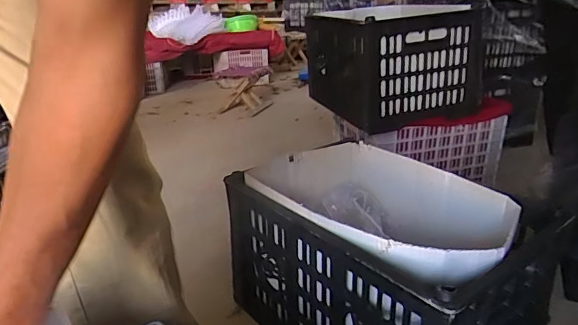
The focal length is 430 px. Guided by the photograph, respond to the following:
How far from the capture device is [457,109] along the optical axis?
3.893 feet

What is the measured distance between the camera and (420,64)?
1121 mm

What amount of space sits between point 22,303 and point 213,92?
2456 mm

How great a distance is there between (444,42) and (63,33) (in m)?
1.03

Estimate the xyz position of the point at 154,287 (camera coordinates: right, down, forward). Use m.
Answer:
(-0.162, 0.151, 0.524)

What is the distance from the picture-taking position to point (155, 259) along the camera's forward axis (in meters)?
0.50

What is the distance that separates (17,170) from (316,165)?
69.6 centimetres

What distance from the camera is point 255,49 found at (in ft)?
9.21

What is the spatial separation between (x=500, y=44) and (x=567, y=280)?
3.064 ft

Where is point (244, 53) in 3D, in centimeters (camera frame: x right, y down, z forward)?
(-28.8, -70.6, 280.9)

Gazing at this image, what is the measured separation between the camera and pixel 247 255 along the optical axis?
850 millimetres

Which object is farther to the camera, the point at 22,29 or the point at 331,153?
the point at 331,153

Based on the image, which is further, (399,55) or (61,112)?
(399,55)

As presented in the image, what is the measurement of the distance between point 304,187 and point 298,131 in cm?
121.4

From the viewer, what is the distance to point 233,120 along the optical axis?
2337 mm

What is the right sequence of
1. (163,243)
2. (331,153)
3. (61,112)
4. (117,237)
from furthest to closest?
1. (331,153)
2. (163,243)
3. (117,237)
4. (61,112)

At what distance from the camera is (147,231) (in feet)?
1.59

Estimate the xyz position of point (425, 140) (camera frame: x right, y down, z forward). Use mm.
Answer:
(393, -63, 1244)

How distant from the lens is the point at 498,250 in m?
0.57

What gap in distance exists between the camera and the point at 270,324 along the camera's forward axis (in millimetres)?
841

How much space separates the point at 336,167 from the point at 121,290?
572mm

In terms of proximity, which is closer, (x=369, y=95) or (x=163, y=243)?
(x=163, y=243)

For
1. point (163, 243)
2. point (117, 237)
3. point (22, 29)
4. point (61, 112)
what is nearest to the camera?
point (61, 112)
